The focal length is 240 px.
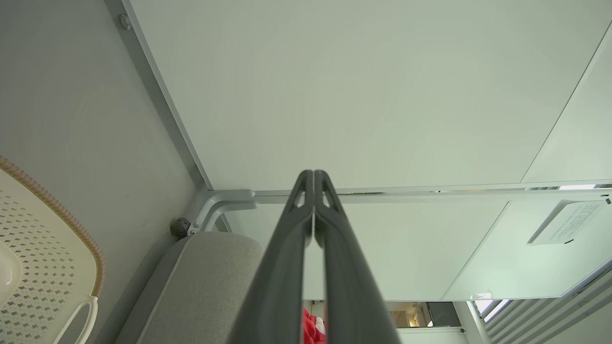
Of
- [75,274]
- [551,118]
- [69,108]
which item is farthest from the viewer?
[551,118]

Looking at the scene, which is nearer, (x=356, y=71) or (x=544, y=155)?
(x=356, y=71)

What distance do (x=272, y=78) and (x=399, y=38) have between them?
12.32 inches

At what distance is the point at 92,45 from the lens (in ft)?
1.599

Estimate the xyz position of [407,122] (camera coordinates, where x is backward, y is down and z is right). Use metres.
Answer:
(-0.667, -0.123, 0.287)

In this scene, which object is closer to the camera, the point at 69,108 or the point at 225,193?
the point at 69,108

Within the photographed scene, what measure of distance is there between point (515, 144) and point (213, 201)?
3.267ft

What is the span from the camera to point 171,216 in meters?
0.744

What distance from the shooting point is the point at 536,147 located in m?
0.687

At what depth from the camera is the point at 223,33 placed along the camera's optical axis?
1.755 ft

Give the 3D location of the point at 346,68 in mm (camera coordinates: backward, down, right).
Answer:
(-579, -240, 100)

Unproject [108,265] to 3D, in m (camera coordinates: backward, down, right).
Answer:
(-0.513, 0.226, -0.447)

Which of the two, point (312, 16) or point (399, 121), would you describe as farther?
point (399, 121)

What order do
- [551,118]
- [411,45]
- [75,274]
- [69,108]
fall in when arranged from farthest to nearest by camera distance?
[551,118]
[411,45]
[69,108]
[75,274]

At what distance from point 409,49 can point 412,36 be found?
0.029 meters

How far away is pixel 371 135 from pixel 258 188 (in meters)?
0.438

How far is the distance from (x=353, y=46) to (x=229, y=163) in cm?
51.7

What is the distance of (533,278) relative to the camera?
1187 mm

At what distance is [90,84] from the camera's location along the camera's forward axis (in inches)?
18.99

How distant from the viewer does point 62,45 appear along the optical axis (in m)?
0.421

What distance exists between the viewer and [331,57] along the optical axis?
564 millimetres

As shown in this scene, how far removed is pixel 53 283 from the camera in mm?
333

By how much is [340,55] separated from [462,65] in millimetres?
296
